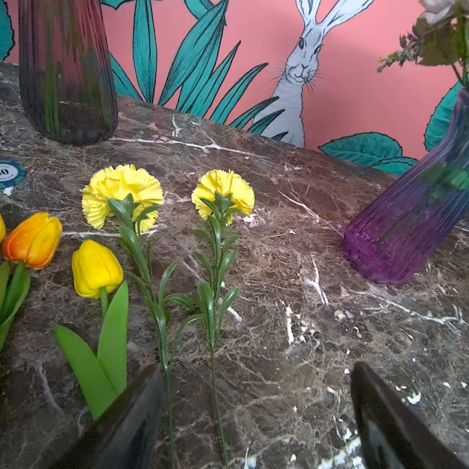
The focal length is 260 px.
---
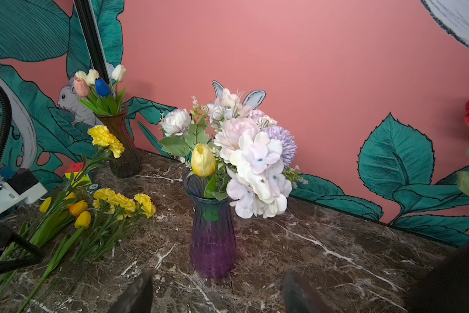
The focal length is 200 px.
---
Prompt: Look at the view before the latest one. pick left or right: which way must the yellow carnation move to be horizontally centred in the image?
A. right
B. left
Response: A

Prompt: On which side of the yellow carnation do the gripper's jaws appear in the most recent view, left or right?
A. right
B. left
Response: A

